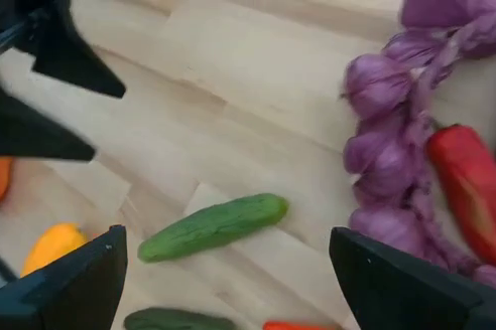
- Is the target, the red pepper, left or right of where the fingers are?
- right
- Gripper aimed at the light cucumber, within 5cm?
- no
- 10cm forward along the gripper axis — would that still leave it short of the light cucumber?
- yes
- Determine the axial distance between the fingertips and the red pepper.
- approximately 12.6cm
